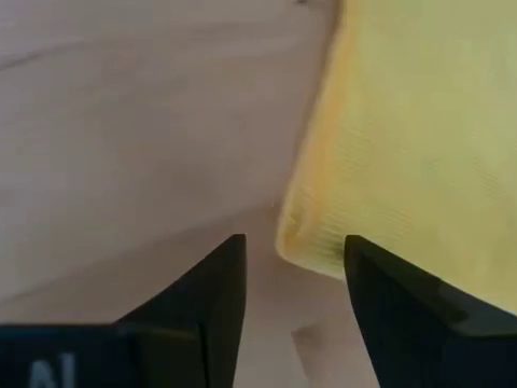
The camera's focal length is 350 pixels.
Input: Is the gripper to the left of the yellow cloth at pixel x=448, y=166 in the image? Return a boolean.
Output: true
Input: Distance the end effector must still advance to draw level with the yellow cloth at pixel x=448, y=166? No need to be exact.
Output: I'd say 4 centimetres.
